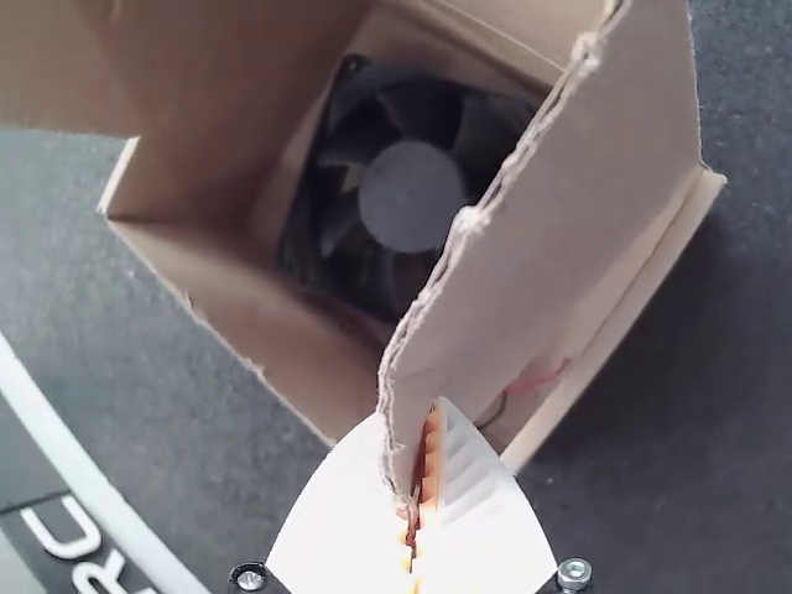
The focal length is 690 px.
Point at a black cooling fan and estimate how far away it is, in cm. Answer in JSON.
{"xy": [411, 142], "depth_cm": 24.5}
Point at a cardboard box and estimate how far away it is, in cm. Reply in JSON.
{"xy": [196, 155], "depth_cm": 25.5}
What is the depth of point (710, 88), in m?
0.23
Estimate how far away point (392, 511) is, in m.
0.12
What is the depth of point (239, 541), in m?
0.32
